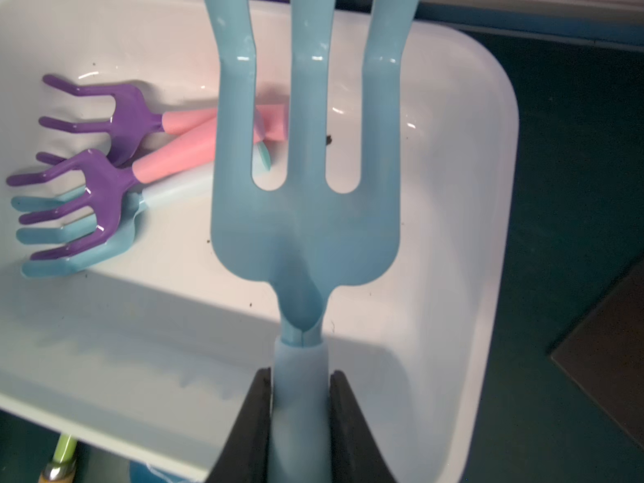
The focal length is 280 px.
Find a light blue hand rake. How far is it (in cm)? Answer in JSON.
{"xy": [306, 238], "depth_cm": 9.6}
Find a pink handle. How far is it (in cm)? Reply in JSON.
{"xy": [188, 152], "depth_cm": 19.8}
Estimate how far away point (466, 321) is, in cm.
14.3
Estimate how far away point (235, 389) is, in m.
0.205
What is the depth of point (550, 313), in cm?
19.6
